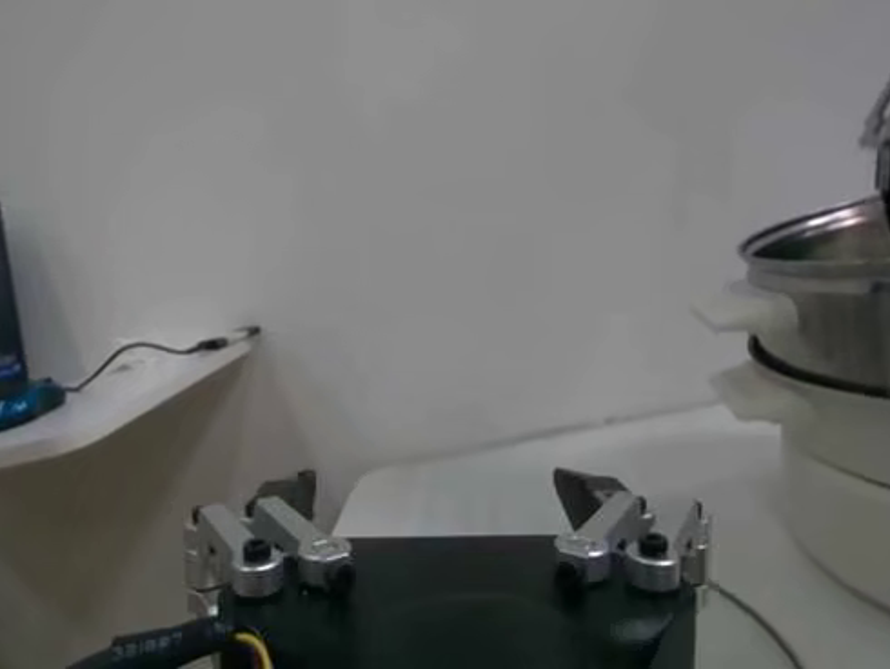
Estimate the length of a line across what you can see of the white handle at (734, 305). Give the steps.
Actual size ≈ 5.8 cm
Edge pixels: (698, 304), (794, 309)
Size in pixels = √((794 - 698)² + (309 - 304)²) = 96 px
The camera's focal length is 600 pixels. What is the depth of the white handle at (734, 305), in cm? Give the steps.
Depth = focal length × actual size / size in pixels = 600 × 5.8 / 96 = 36.2 cm
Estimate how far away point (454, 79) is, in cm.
66.8
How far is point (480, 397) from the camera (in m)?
0.745
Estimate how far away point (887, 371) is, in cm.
30.3
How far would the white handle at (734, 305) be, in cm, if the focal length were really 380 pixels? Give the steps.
Depth = focal length × actual size / size in pixels = 380 × 5.8 / 96 = 23.0 cm
